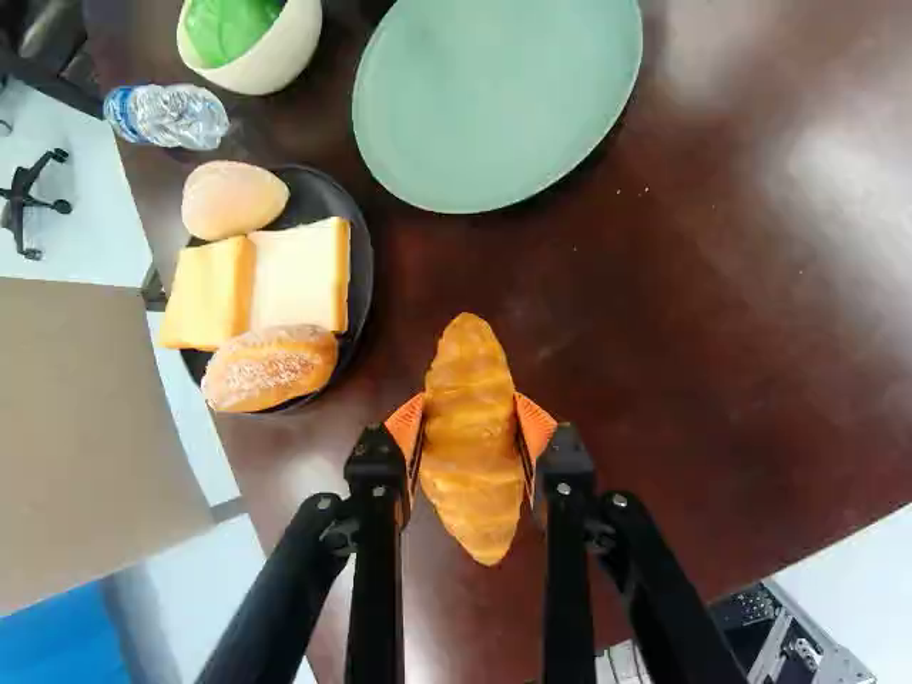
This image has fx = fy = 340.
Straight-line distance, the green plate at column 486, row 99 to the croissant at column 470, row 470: 31.2 centimeters.
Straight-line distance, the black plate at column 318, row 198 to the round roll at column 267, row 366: 18.1 centimeters.
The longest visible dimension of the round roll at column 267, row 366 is 12.0 centimeters.
